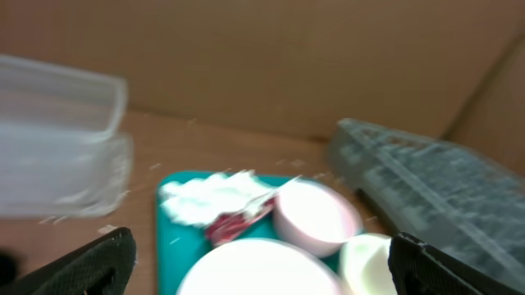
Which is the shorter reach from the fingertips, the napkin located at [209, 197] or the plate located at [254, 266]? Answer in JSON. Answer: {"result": "plate"}
